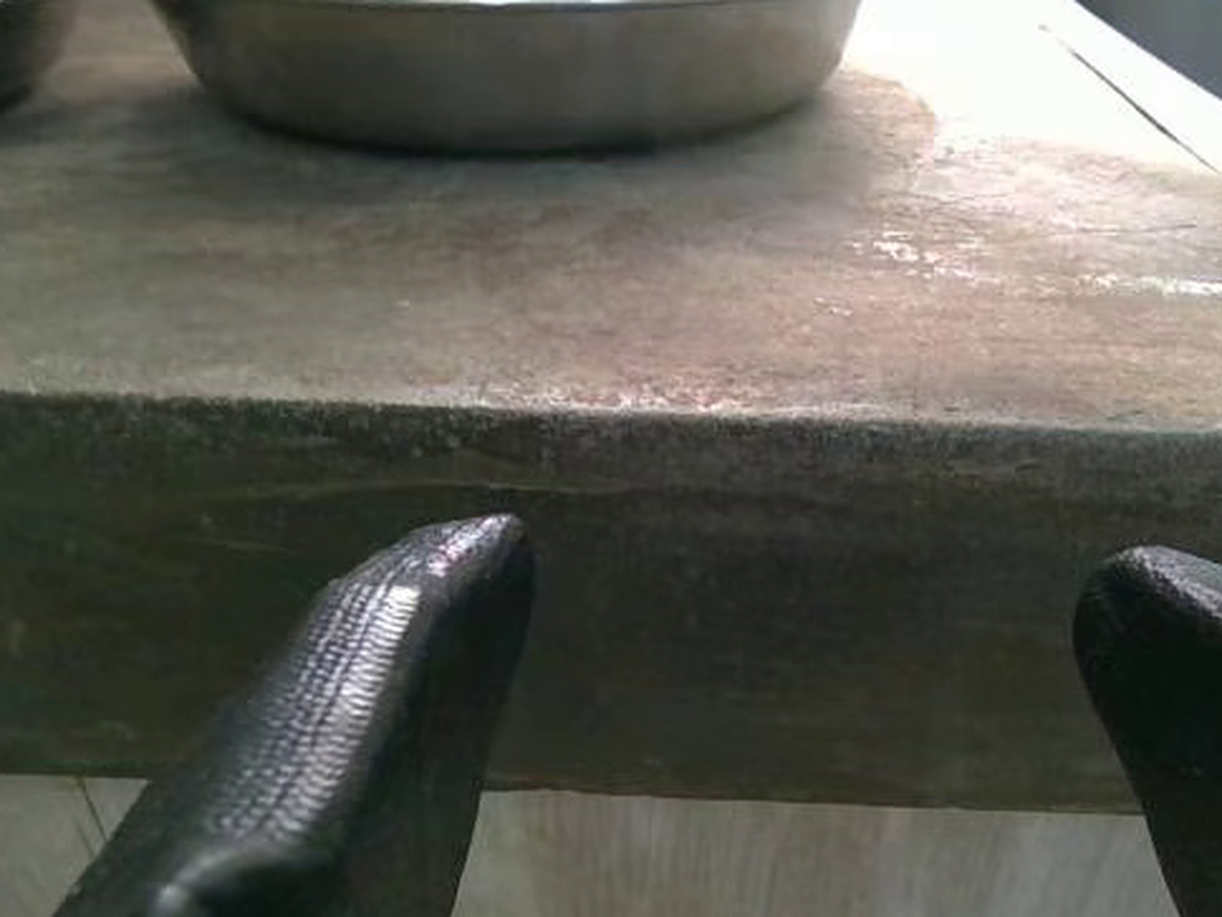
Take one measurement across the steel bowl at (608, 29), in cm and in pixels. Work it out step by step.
Real span ≈ 14.1 cm
Endpoints: (170, 29), (849, 29)
Span in the image = 849 - 170 = 679 px
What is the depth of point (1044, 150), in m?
0.231
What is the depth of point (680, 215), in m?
0.187
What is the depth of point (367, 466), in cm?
13.3
